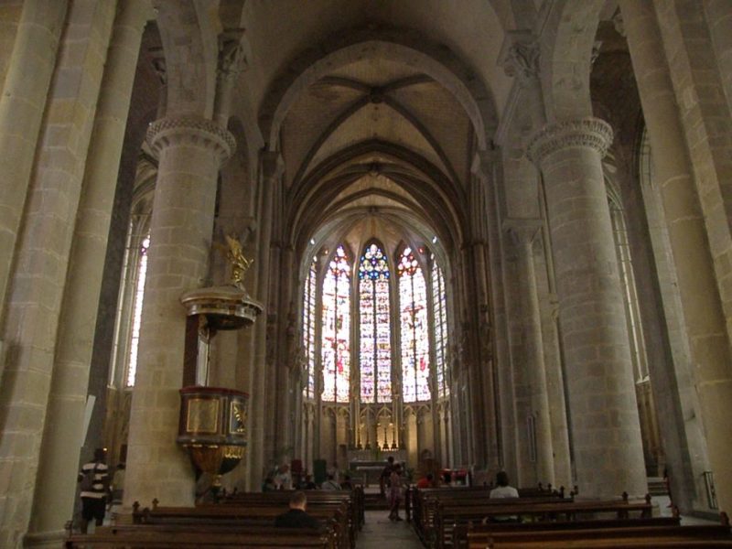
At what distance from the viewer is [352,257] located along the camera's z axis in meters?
36.9

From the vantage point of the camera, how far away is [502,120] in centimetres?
1492

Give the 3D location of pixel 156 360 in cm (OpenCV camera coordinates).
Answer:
(-295, 120, 852)

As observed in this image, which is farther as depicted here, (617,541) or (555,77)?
(555,77)

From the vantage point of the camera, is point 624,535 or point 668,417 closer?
point 624,535

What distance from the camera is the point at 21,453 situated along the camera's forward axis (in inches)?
182

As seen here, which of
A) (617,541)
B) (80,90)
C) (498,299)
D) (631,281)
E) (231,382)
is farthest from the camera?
(631,281)

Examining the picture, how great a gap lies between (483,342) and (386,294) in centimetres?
1460

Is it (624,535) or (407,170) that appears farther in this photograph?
(407,170)

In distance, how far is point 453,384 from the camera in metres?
29.0

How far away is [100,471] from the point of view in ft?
32.5

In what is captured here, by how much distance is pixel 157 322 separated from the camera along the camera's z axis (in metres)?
8.70

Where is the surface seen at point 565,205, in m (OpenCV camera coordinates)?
(3.14, -1.09, 9.55)

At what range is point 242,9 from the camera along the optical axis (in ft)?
39.3

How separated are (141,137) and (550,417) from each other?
453 inches

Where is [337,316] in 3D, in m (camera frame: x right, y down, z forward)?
(-1.71, 2.47, 35.91)

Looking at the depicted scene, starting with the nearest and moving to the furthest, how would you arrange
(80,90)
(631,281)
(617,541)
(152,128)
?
(617,541), (80,90), (152,128), (631,281)

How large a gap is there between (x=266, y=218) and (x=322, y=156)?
899 cm

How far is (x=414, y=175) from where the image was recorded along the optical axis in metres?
26.2

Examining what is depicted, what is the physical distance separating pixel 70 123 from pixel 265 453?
15702mm

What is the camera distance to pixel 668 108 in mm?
6102

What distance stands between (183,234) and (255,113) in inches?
279

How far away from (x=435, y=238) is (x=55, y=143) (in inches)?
1100
